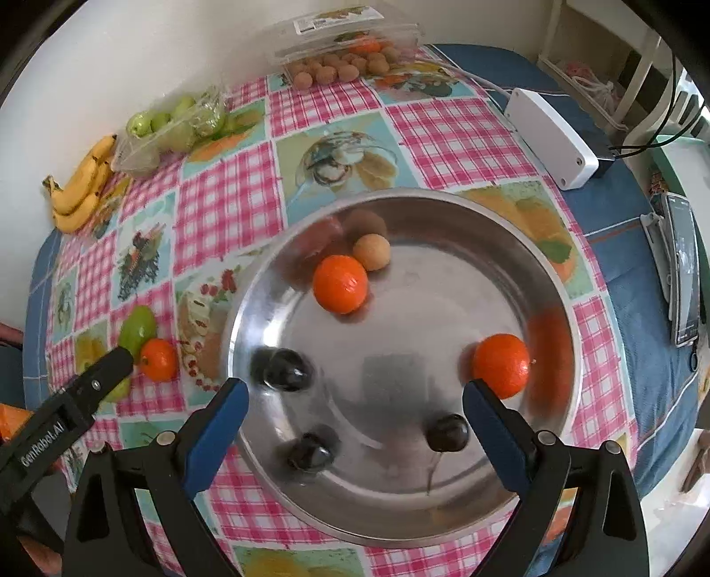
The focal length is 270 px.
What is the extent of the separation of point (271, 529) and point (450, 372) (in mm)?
185

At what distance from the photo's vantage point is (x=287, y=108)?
0.26 meters

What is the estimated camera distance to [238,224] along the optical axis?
8.74 inches

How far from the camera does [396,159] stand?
21.6cm

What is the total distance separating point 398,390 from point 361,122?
0.815 feet

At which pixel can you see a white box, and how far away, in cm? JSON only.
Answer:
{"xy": [550, 136], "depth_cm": 16.9}

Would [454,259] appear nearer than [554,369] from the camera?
No

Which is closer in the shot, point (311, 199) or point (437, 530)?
point (437, 530)

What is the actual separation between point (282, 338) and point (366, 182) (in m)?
0.14

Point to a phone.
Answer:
(684,271)

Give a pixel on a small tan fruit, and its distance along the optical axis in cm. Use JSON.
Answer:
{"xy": [372, 252], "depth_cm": 17.5}

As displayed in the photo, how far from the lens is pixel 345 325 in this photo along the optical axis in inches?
7.35

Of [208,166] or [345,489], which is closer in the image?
[345,489]

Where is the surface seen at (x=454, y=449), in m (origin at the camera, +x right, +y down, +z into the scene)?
(0.061, 0.088, 0.141)

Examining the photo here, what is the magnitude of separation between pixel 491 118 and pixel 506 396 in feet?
0.91

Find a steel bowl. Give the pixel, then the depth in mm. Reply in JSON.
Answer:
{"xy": [444, 515], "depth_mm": 129}

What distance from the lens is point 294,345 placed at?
187 mm

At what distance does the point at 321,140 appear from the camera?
0.761ft

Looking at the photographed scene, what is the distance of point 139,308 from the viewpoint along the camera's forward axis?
0.19 metres

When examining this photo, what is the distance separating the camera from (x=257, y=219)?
0.722 feet

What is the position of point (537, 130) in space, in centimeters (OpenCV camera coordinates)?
(18.2, -17.3, 18.2)
